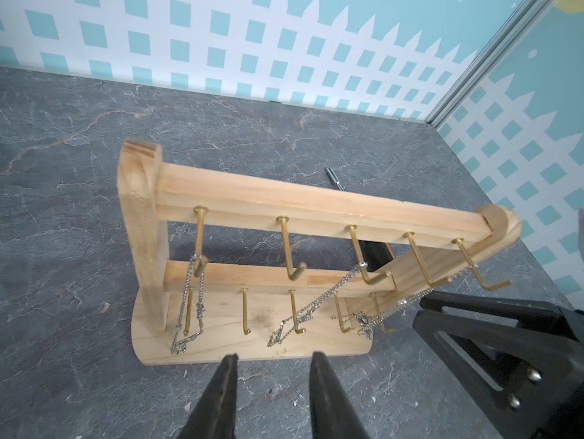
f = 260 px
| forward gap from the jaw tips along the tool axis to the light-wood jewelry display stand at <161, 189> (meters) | 0.042 |
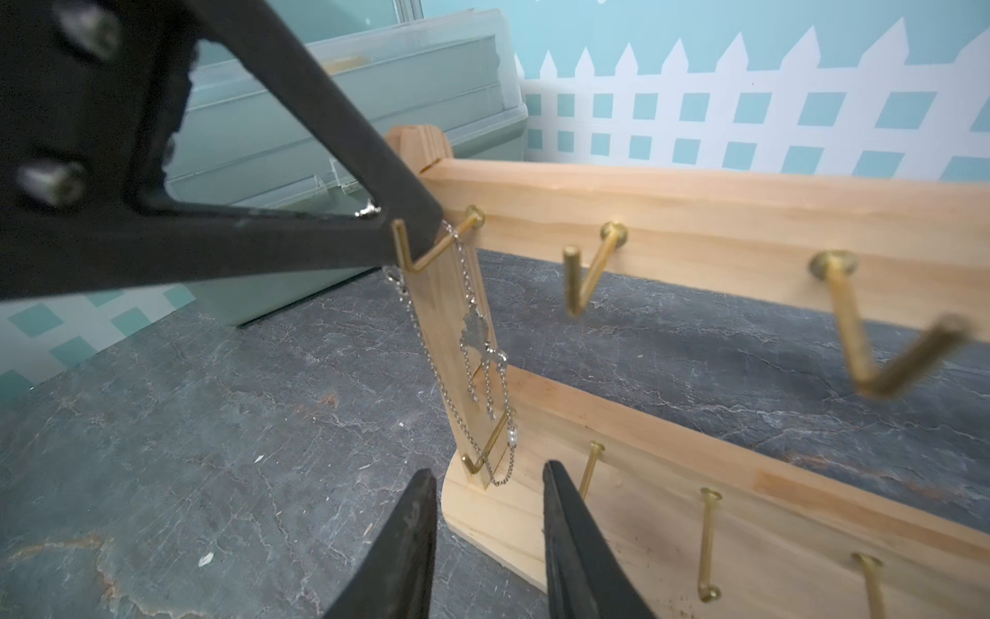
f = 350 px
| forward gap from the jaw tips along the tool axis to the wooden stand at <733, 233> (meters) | 0.008 |
